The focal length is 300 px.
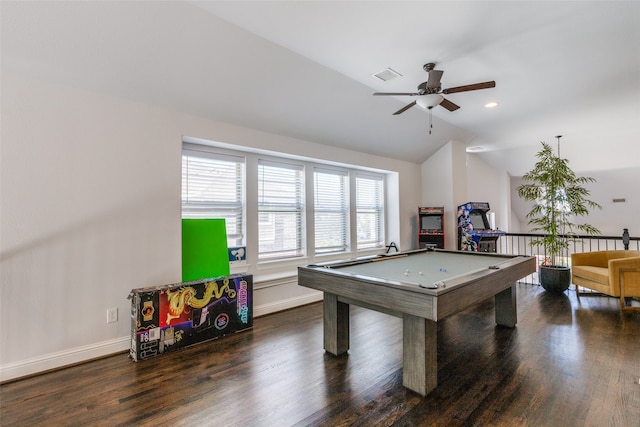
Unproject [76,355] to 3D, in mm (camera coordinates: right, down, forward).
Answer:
(-2171, 1266, 2688)

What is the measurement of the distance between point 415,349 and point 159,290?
2.34 m

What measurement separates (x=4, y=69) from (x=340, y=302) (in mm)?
3348

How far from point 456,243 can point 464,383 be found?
4059 mm

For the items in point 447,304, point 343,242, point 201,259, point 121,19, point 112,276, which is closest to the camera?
point 447,304

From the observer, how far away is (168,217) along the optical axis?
320 centimetres

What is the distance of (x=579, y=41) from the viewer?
2.82m

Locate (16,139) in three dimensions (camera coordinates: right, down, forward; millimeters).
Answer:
(-2470, -602, 2453)

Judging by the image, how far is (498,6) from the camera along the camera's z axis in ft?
7.72

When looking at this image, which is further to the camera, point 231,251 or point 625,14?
point 231,251

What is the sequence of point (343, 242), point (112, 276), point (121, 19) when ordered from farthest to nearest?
point (343, 242) > point (112, 276) > point (121, 19)

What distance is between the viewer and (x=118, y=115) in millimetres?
2928

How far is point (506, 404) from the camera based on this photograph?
6.66 feet

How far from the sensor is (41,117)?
2561mm

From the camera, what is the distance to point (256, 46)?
288 centimetres

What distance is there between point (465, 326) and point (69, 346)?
4001 mm

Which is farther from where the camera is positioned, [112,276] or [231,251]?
[231,251]

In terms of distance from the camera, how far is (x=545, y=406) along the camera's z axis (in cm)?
201

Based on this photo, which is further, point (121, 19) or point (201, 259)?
point (201, 259)

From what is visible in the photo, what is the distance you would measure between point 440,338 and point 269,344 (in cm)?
179

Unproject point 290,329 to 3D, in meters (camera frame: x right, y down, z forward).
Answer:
(-0.34, 1.34, 3.49)

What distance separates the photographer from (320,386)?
2.28 metres

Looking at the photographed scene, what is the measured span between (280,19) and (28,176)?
247 centimetres
